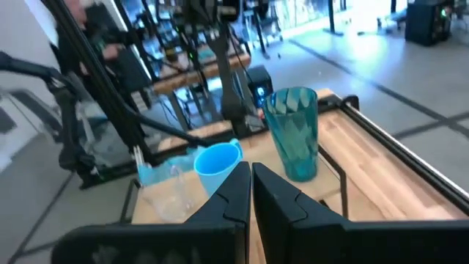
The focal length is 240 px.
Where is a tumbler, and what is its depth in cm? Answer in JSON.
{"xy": [294, 132], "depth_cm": 36.8}
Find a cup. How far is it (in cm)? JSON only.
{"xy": [172, 194], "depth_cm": 50.9}
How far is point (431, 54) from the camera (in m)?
2.749
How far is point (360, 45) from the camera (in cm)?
354.0
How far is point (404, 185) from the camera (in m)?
0.532
